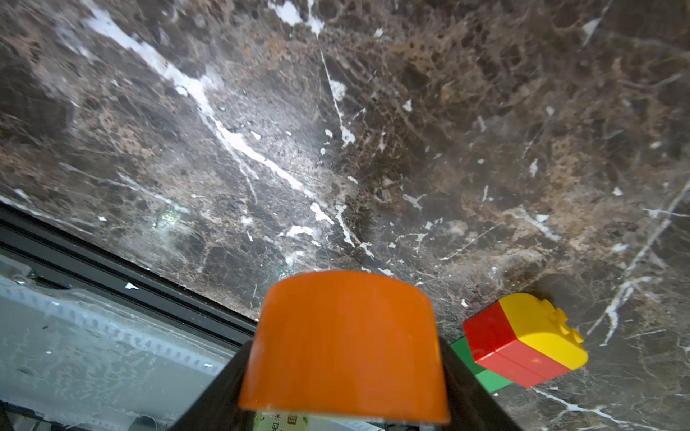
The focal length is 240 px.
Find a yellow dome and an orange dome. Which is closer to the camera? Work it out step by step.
Yellow dome: at (542, 324), depth ≈ 16.9 cm
Orange dome: at (344, 336), depth ≈ 6.3 cm
Compare the depths: 6.3 < 16.9
Closer to the camera: orange dome
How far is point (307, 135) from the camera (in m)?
0.136
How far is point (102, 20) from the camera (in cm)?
11.4
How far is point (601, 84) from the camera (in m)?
0.113
